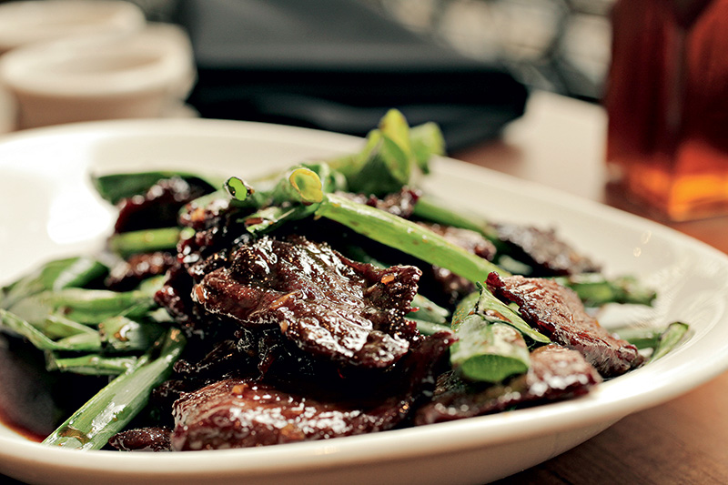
> What distance separates the caramelized beef @ column 303, row 410 from the camera? Give it in cm. Round it.
27 cm
> Could you estimate how far the surface at column 169, row 217 is from the camera? Give it in cm. Round it.
38 cm
> how far away is the caramelized beef @ column 303, row 410 from the surface at column 561, row 380
Give it in cm. Round it.
7 cm
